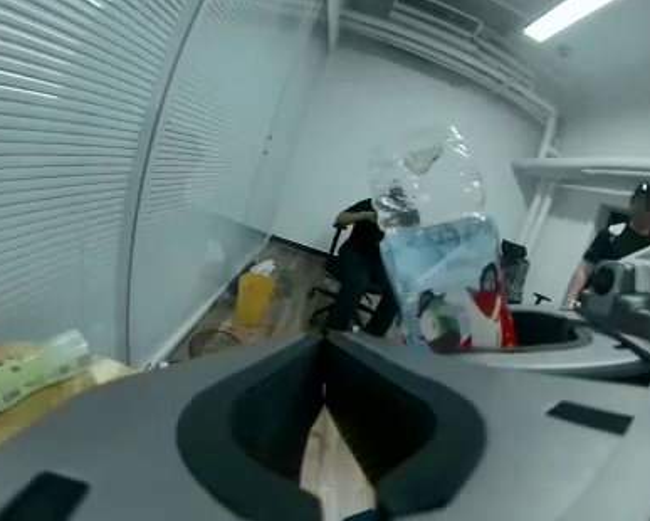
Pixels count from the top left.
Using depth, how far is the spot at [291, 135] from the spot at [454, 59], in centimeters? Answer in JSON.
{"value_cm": 208}

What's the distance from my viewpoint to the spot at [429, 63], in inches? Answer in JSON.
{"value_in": 92}

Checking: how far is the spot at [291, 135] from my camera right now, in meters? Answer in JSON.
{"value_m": 2.13}

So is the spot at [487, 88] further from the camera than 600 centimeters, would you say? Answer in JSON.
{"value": false}

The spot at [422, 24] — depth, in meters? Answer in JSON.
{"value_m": 1.80}

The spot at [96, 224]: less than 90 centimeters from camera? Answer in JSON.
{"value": true}

